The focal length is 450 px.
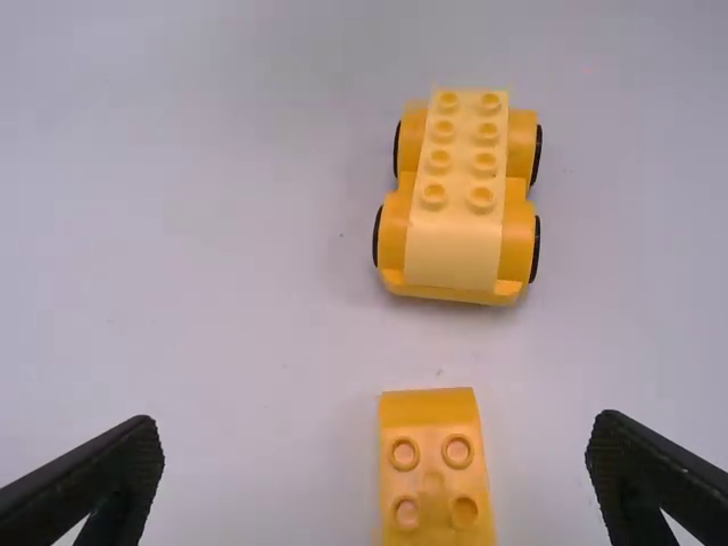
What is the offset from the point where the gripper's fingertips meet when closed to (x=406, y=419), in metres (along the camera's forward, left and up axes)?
(0.048, -0.010, -0.011)

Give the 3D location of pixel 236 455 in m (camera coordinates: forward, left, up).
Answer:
(0.164, 0.051, -0.066)

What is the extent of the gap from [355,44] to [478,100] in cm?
13.0

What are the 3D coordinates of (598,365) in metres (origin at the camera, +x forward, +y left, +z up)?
(0.163, -0.083, -0.033)

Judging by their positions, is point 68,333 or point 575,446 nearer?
point 575,446

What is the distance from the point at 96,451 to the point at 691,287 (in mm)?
200

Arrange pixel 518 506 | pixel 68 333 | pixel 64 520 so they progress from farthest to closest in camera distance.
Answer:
pixel 68 333, pixel 518 506, pixel 64 520

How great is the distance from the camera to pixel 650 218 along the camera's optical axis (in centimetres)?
19.0

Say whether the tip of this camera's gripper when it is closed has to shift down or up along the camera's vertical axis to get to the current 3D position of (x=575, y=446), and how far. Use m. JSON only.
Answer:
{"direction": "down", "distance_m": 0.024}

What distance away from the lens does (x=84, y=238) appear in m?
0.23

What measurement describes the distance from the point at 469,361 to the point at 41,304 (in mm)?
199

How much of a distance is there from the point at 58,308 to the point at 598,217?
0.25 m

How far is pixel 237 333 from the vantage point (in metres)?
0.19

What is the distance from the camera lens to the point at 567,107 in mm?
226

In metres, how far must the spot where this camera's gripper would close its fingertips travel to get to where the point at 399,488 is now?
0.05

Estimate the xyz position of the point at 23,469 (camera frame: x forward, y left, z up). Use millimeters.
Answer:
(172, 137, -75)

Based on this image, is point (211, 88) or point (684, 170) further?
point (211, 88)

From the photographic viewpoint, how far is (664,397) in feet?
0.51

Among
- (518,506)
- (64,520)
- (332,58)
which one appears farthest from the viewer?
(332,58)

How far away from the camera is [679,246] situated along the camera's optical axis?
182 mm

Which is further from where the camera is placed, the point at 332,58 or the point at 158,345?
the point at 332,58

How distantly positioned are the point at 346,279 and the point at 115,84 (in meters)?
0.22

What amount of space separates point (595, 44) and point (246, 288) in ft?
0.76

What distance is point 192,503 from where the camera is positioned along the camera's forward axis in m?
0.16

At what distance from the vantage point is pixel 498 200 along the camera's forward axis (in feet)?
0.52

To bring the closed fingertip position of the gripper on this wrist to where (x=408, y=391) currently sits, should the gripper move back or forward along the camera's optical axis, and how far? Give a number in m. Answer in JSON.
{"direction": "forward", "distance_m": 0.062}

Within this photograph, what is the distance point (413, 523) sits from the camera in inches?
5.02
